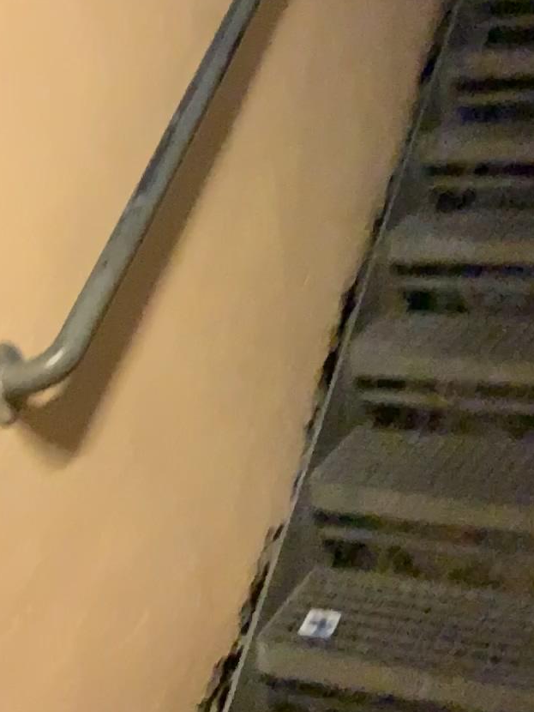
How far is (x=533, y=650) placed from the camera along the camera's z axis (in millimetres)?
2177

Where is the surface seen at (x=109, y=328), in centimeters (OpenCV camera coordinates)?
(-21, -4, 185)

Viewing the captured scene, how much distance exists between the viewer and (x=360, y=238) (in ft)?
9.20

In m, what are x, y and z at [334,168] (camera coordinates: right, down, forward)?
(0.13, -0.37, 2.66)

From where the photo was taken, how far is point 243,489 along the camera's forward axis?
2323 millimetres

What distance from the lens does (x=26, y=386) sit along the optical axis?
5.41ft

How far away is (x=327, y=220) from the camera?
2633mm

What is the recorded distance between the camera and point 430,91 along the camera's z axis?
3.19m

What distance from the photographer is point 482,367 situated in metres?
2.59

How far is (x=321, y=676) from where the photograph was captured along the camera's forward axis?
2.11 metres

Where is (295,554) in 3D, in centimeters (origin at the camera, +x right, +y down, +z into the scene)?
(5, 34, 237)

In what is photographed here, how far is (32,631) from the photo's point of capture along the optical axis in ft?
5.65
